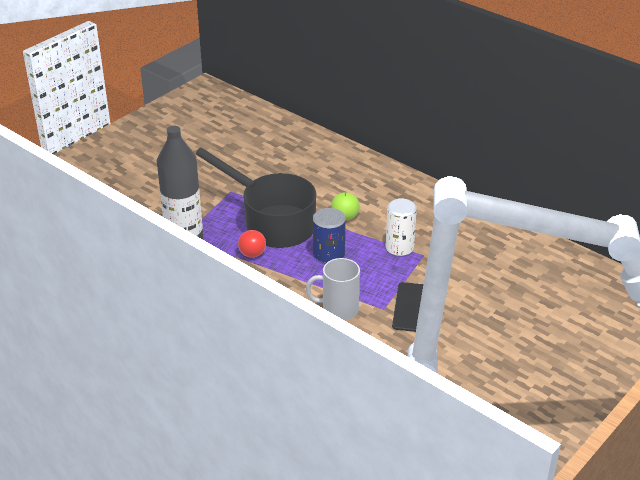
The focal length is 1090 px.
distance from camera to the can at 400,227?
2.46 m
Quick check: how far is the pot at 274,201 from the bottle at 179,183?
0.32 m
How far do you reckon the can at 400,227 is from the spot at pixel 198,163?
0.63 m
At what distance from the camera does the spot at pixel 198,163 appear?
2.81 m
